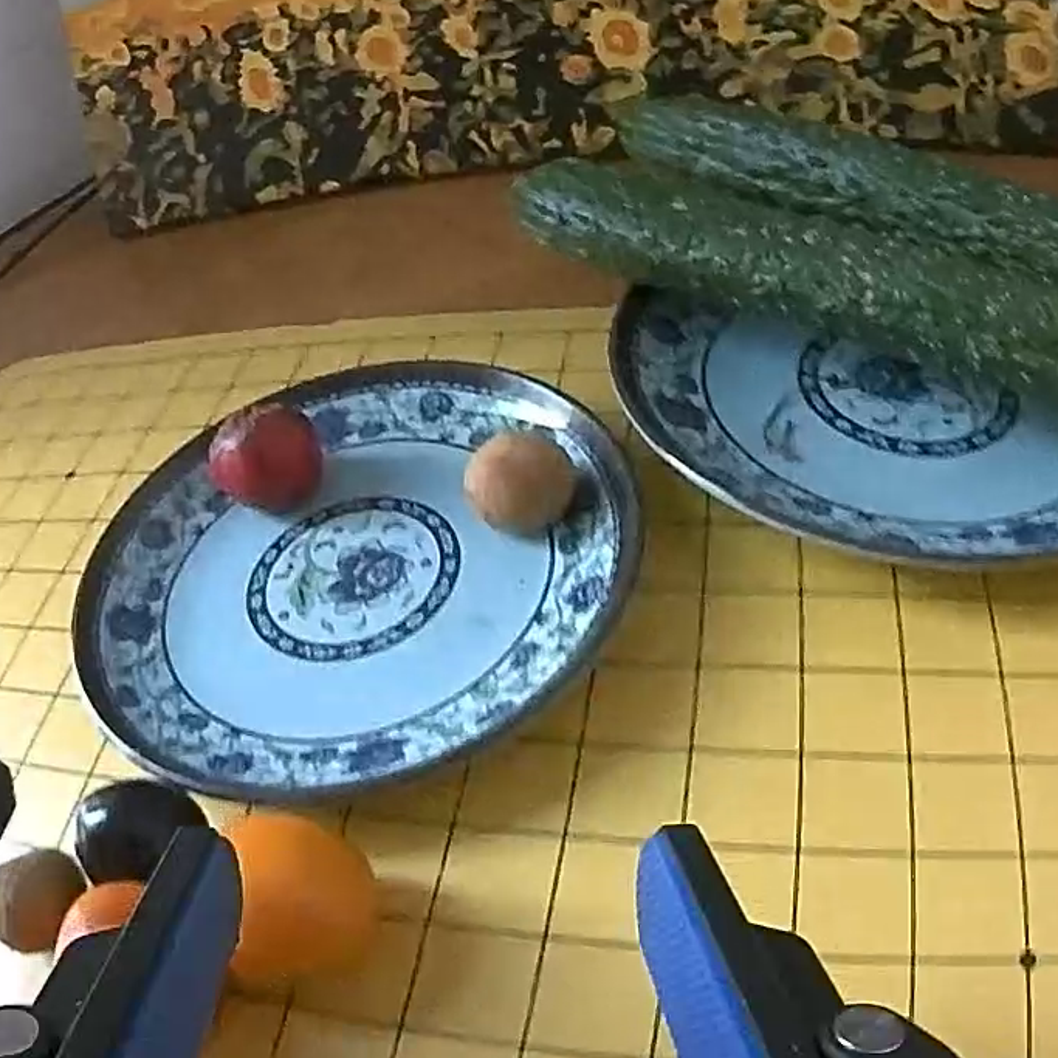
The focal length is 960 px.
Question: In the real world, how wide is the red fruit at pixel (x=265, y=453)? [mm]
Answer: approx. 31 millimeters

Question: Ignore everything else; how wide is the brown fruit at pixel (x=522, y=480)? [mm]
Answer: approx. 26 millimeters

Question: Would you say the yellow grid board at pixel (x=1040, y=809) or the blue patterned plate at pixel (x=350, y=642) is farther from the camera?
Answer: the blue patterned plate

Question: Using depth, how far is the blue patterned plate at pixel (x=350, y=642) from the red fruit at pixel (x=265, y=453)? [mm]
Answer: approx. 59 millimeters

